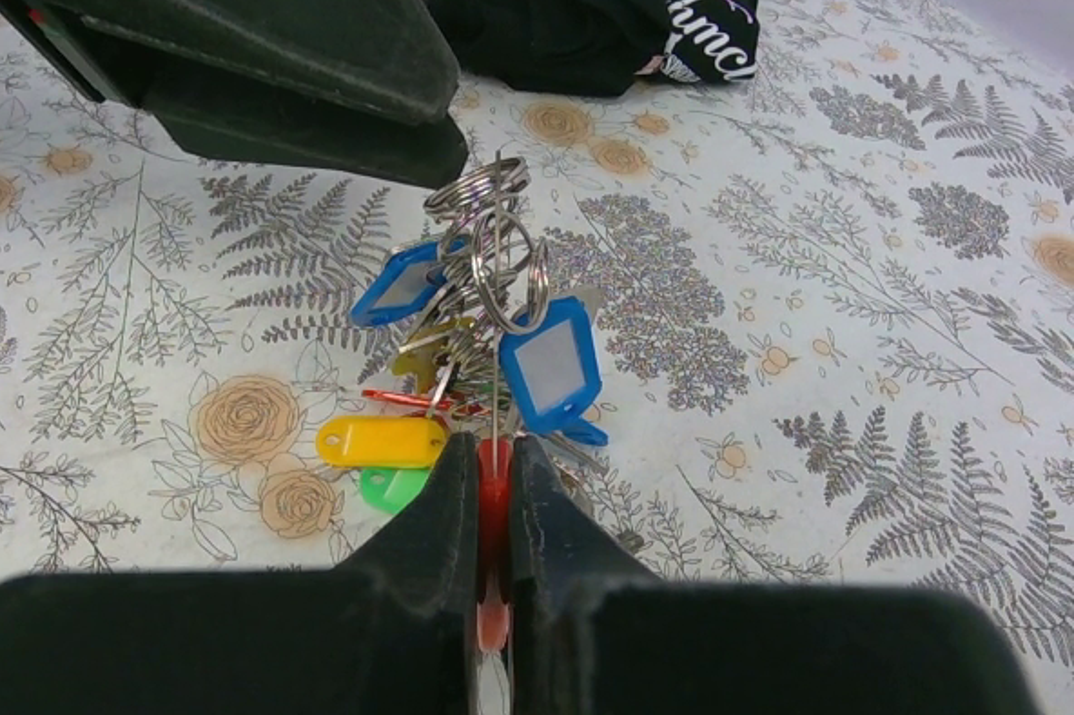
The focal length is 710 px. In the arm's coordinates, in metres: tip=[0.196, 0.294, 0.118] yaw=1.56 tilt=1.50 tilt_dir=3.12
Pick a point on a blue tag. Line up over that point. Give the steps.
Blue tag: pixel (548, 365)
Spot straight below the gripper: (466, 615)
Gap right in the image ~ 0.012 m
Gap up in the image ~ 0.025 m
Image right, in the arm's axes = (cos(yaw), sin(yaw)) = (cos(1.56), sin(1.56)) = (0.011, 1.000)
Image up, in the arm's axes = (-sin(yaw), cos(yaw)) = (-1.000, 0.011)
Move = gap right * image right + gap up * image up = 0.012 * (0.011, 1.000) + 0.025 * (-1.000, 0.011) = (-0.025, 0.012) m
Target = tip + move = (0.196, 0.294) + (-0.025, 0.012) = (0.171, 0.306) m
Distance to move = sqrt((-0.025)**2 + 0.012**2) = 0.028 m
Already lined up (within 0.02 m)? 0.028 >= 0.02, so no
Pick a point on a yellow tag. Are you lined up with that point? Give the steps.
Yellow tag: pixel (361, 440)
Spot straight below the gripper: (466, 615)
Gap right in the image ~ -0.041 m
Gap up in the image ~ 0.057 m
Image right, in the arm's axes = (cos(yaw), sin(yaw)) = (cos(1.56), sin(1.56)) = (0.011, 1.000)
Image up, in the arm's axes = (-sin(yaw), cos(yaw)) = (-1.000, 0.011)
Move = gap right * image right + gap up * image up = -0.041 * (0.011, 1.000) + 0.057 * (-1.000, 0.011) = (-0.057, -0.040) m
Target = tip + move = (0.196, 0.294) + (-0.057, -0.040) = (0.139, 0.254) m
Distance to move = sqrt((-0.057)**2 + (-0.040)**2) = 0.070 m
Lined up (within 0.02 m)? 0.070 >= 0.02, so no
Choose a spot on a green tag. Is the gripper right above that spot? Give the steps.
Green tag: pixel (387, 489)
Spot straight below the gripper: (466, 615)
Gap right in the image ~ -0.030 m
Gap up in the image ~ 0.043 m
Image right, in the arm's axes = (cos(yaw), sin(yaw)) = (cos(1.56), sin(1.56)) = (0.011, 1.000)
Image up, in the arm's axes = (-sin(yaw), cos(yaw)) = (-1.000, 0.011)
Move = gap right * image right + gap up * image up = -0.030 * (0.011, 1.000) + 0.043 * (-1.000, 0.011) = (-0.043, -0.030) m
Target = tip + move = (0.196, 0.294) + (-0.043, -0.030) = (0.153, 0.264) m
Distance to move = sqrt((-0.043)**2 + (-0.030)**2) = 0.052 m
Lined up (within 0.02 m)? 0.052 >= 0.02, so no
